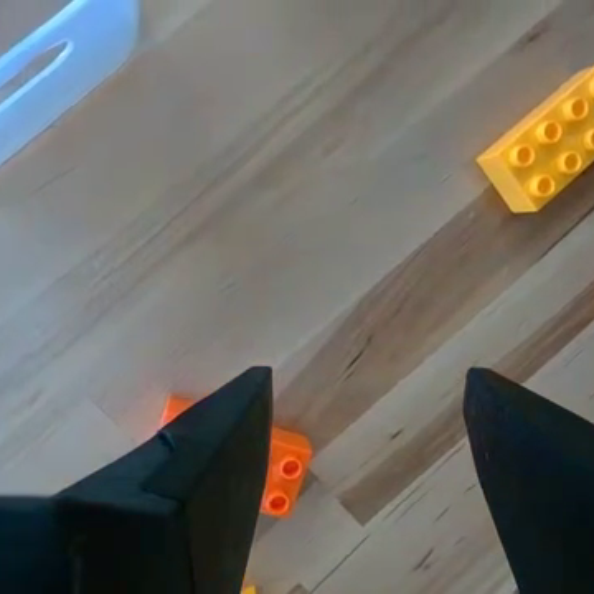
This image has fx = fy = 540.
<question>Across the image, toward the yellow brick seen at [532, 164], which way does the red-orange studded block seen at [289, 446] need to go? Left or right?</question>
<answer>Right.</answer>
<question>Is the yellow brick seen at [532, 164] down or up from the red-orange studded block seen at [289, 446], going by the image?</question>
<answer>Up.</answer>
